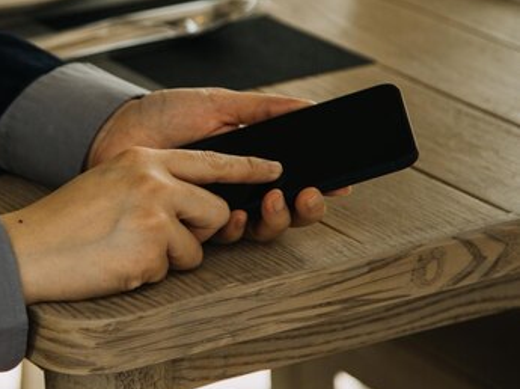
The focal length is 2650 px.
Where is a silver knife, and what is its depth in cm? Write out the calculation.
Position in the image: (151, 24)
Endpoints: (33, 42), (260, 0)
Size in the image = sqrt((260 - 33)**2 + (42 - 0)**2) = 231 px
Physical size ~ 18.1 cm
Depth = focal length * physical size / size in the image = 2650 * 18.1 / 231 = 207.6 cm
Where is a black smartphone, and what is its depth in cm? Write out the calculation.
Position in the image: (323, 147)
Endpoints: (205, 186), (410, 125)
Size in the image = sqrt((410 - 205)**2 + (186 - 125)**2) = 214 px
Physical size ~ 13.8 cm
Depth = focal length * physical size / size in the image = 2650 * 13.8 / 214 = 170.9 cm
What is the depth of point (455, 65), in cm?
201.4
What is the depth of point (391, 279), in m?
1.686
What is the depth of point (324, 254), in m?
1.689
